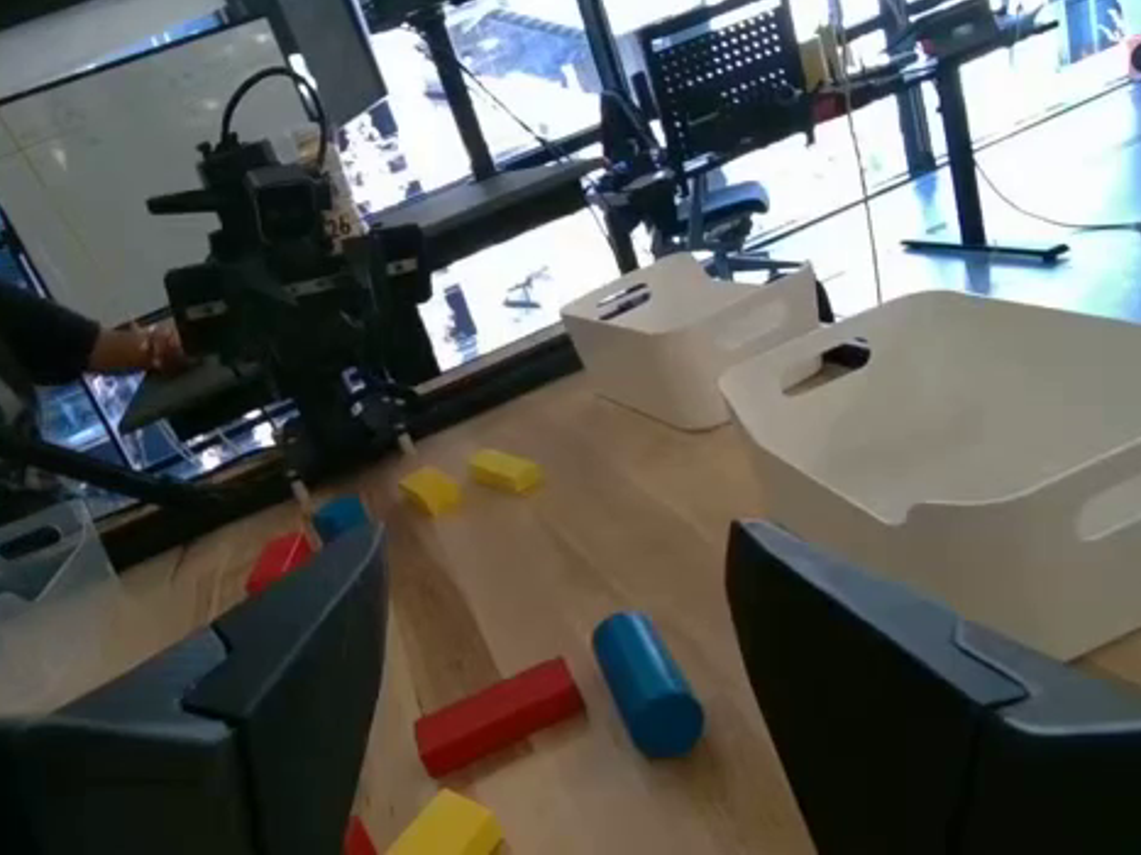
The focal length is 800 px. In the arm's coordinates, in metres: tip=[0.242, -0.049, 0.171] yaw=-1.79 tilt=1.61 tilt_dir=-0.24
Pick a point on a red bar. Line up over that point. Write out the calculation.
Red bar: pixel (472, 729)
Going straight down, the gripper lands: below the image
Offset right in the image: about -0.081 m
Offset up in the image: about 0.193 m
Image right, in the arm's axes = (cos(yaw), sin(yaw)) = (cos(-1.79), sin(-1.79)) = (-0.217, -0.976)
Image up, in the arm's axes = (-sin(yaw), cos(yaw)) = (0.976, -0.217)
Move = offset right * image right + offset up * image up = -0.081 * (-0.217, -0.976) + 0.193 * (0.976, -0.217) = (0.206, 0.037) m
Goal = tip + move = (0.242, -0.049) + (0.206, 0.037) = (0.448, -0.012) m
Distance to move = sqrt(0.206^2 + 0.037^2) = 0.209 m
Lined up before moving (within 0.02 m)? 0.209 >= 0.02, so no
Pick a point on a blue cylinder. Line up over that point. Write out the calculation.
Blue cylinder: pixel (658, 707)
Going straight down, the gripper lands: below the image
Offset right in the image: about 0.001 m
Offset up in the image: about 0.162 m
Image right, in the arm's axes = (cos(yaw), sin(yaw)) = (cos(-1.79), sin(-1.79)) = (-0.217, -0.976)
Image up, in the arm's axes = (-sin(yaw), cos(yaw)) = (0.976, -0.217)
Move = offset right * image right + offset up * image up = 0.001 * (-0.217, -0.976) + 0.162 * (0.976, -0.217) = (0.158, -0.036) m
Goal = tip + move = (0.242, -0.049) + (0.158, -0.036) = (0.400, -0.085) m
Distance to move = sqrt(0.158^2 + (-0.036)^2) = 0.162 m
Lined up before moving (within 0.02 m)? 0.162 >= 0.02, so no
